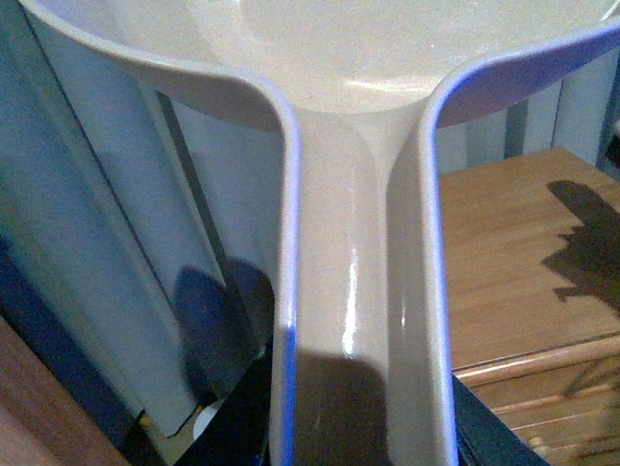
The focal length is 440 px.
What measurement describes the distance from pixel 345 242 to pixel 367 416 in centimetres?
3.6

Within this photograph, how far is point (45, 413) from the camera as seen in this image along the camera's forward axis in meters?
0.37

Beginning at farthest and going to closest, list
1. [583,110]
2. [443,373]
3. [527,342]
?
1. [583,110]
2. [527,342]
3. [443,373]

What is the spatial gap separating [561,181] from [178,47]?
0.67 m

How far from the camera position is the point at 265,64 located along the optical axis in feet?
0.54

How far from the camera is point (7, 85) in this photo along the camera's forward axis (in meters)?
0.61

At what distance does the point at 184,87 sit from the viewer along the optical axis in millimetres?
98

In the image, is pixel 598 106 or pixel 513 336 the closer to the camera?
pixel 513 336

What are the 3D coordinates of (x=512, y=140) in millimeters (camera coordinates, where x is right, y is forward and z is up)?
(367, 795, 166)

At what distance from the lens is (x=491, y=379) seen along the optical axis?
43.7 centimetres

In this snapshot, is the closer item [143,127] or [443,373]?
[443,373]

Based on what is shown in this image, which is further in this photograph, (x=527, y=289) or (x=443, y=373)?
(x=527, y=289)

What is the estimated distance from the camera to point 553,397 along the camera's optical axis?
476 millimetres

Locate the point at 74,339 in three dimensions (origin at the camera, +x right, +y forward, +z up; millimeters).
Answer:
(-472, 848, -212)

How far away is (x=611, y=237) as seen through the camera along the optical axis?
0.54m

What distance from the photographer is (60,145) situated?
68.8 cm

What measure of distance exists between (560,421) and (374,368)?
21.48 inches

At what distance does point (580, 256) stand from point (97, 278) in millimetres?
760

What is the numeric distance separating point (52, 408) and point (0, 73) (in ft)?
1.59

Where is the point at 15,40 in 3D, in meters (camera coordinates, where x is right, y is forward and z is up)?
(-0.414, 0.607, 0.270)

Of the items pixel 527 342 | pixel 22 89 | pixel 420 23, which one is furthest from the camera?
pixel 22 89

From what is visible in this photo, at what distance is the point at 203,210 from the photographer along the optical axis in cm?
79.5

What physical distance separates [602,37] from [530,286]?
476 mm
